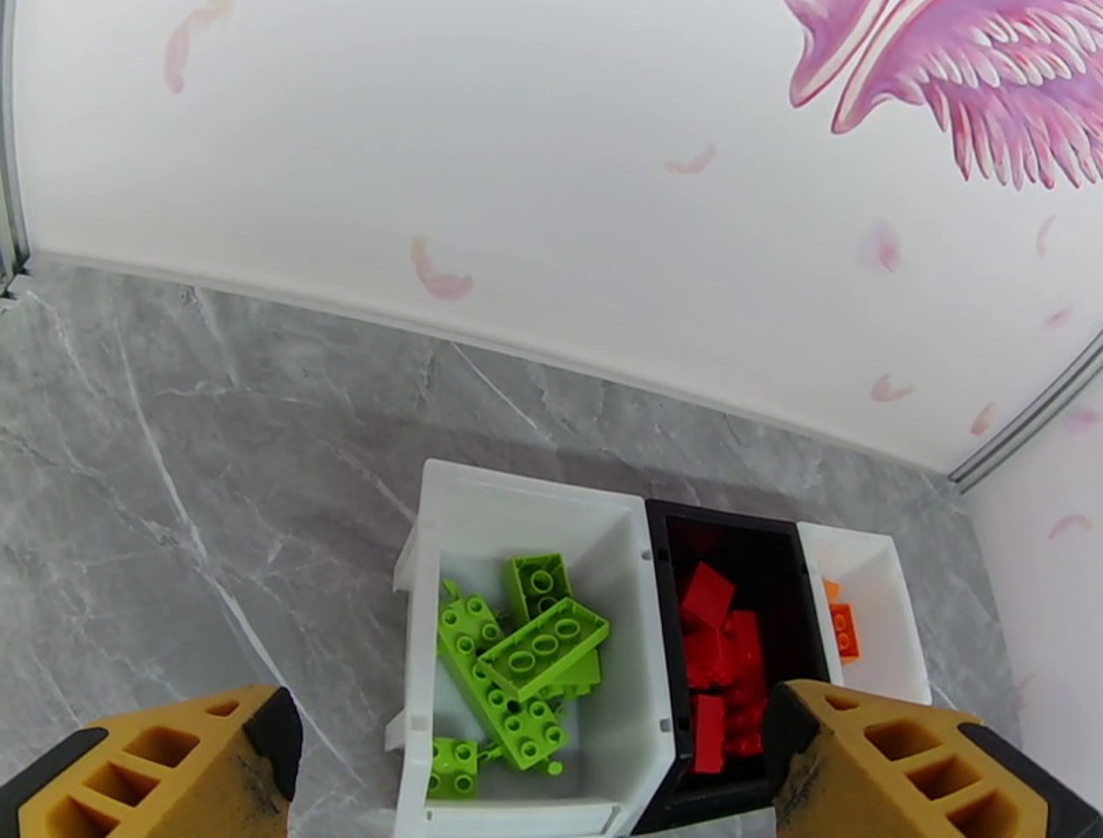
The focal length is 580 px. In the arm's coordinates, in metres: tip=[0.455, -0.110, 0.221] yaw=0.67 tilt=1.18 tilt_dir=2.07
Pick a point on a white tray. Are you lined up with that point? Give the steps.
White tray: pixel (524, 513)
Where the gripper would land if it went straight down: (403, 769)
Offset right in the picture ≈ 0.053 m
Offset up in the picture ≈ 0.135 m
Picture right, in the arm's axes = (cos(yaw), sin(yaw)) = (cos(0.67), sin(0.67)) = (0.784, 0.621)
Picture up, in the arm's axes = (-sin(yaw), cos(yaw)) = (-0.621, 0.784)
Move = offset right × picture right + offset up × picture up = 0.053 × (0.784, 0.621) + 0.135 × (-0.621, 0.784) = (-0.042, 0.139) m
Goal = tip + move = (0.455, -0.110) + (-0.042, 0.139) = (0.413, 0.029) m
Length of the move = √((-0.042)² + 0.139²) = 0.145 m
Lined up (within 0.02 m)? 0.145 ≥ 0.02, so no
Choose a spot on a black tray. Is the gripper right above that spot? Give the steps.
Black tray: pixel (731, 524)
Where the gripper would land if it went straight down: (403, 769)
Offset right in the picture ≈ 0.178 m
Offset up in the picture ≈ 0.143 m
Picture right, in the arm's axes = (cos(yaw), sin(yaw)) = (cos(0.67), sin(0.67)) = (0.784, 0.621)
Picture up, in the arm's axes = (-sin(yaw), cos(yaw)) = (-0.621, 0.784)
Move = offset right × picture right + offset up × picture up = 0.178 × (0.784, 0.621) + 0.143 × (-0.621, 0.784) = (0.051, 0.223) m
Goal = tip + move = (0.455, -0.110) + (0.051, 0.223) = (0.506, 0.113) m
Length of the move = √(0.051² + 0.223²) = 0.229 m
Lined up (within 0.02 m)? 0.229 ≥ 0.02, so no
